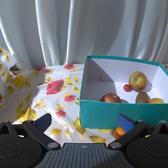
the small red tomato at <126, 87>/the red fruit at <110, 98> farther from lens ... small red tomato
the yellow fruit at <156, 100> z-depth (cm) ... 25.5
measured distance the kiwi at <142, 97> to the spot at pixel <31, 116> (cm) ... 34.6
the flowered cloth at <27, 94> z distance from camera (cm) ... 35.7
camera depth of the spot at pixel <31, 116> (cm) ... 28.3
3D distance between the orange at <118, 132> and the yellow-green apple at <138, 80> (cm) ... 19.9
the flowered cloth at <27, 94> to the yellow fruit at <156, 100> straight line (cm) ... 43.5
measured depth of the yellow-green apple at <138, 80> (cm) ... 33.2
